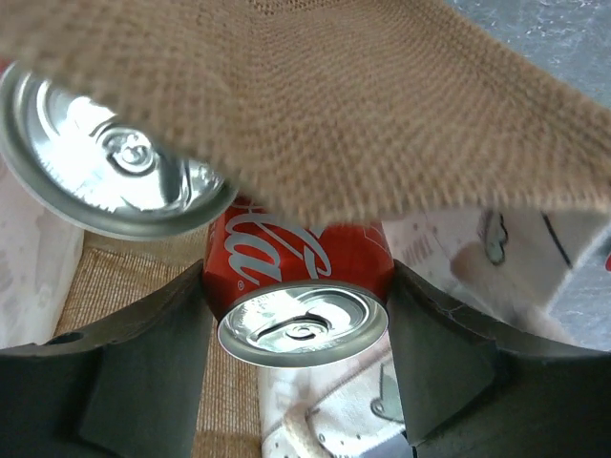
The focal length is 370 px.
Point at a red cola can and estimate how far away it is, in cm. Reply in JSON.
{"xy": [298, 293], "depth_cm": 10.9}
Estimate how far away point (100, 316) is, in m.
0.20
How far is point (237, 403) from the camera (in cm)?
19.8
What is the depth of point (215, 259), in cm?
11.6
